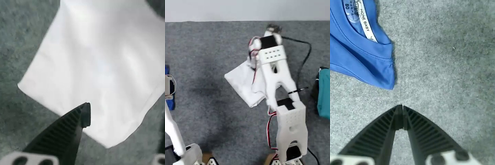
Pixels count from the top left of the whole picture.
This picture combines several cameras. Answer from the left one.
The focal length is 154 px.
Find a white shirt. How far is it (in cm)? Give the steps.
Location: (108, 65)
Opposite edges: (51, 24), (159, 96)
Apparent span = sqrt((159 - 51)^2 + (96 - 24)^2) = 130 px
Real span: about 16.0 cm
Depth = focal length * real span / apparent span = 154 * 16.0 / 130 = 19.0 cm
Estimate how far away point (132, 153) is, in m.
0.23
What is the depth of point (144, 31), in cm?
17.5
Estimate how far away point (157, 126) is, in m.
0.21
